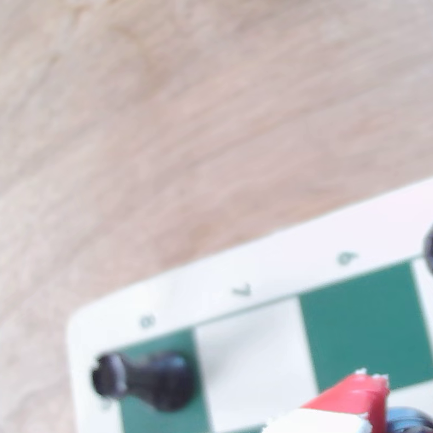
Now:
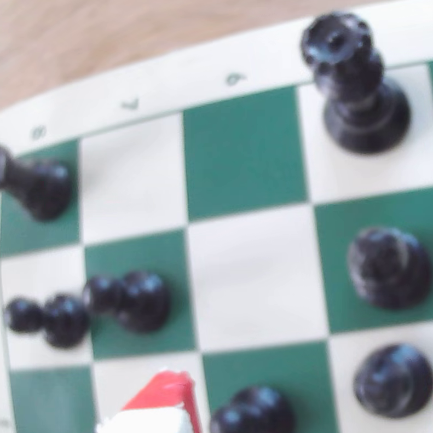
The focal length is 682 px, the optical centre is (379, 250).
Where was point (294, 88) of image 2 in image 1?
[409, 264]
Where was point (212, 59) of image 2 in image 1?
[318, 239]
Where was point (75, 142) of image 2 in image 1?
[190, 332]
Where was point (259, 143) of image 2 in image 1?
[382, 323]
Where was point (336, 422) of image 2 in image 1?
out of view
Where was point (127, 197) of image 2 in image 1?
[255, 385]
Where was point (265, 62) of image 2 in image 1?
[375, 237]
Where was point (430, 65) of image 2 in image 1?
out of view
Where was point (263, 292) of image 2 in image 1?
out of view
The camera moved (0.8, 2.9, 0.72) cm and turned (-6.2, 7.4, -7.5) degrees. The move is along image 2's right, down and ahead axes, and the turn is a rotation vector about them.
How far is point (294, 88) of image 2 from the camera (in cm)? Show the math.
Same point in image 1: (409, 264)
Lens distortion: too large to triangulate
Depth by eye: about 19.1 cm
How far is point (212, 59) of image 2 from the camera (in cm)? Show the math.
Same point in image 1: (318, 239)
Lens distortion: too large to triangulate
Depth by eye: about 19.6 cm
